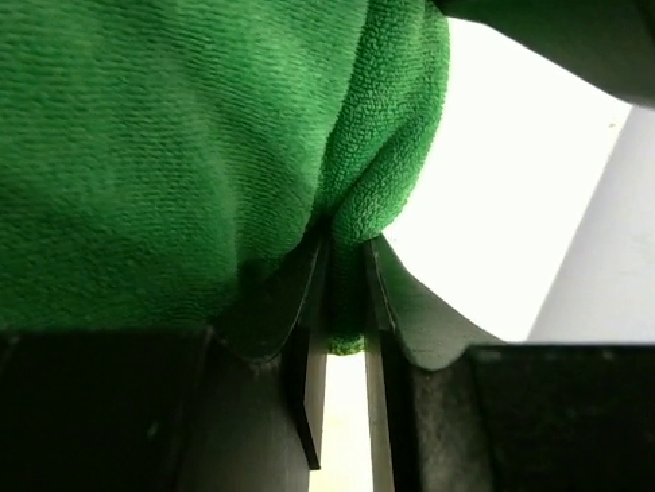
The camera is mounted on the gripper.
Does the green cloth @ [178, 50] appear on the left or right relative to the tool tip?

Hmm, left.

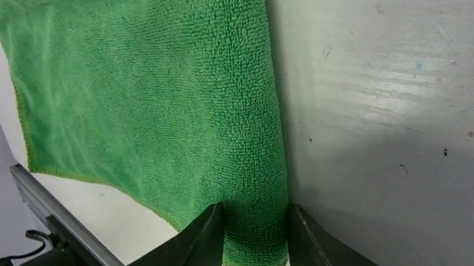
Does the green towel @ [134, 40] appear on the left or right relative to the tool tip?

Hmm, left.

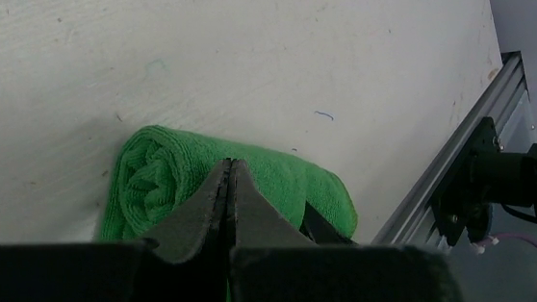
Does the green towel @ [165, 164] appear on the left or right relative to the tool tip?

Hmm, left.

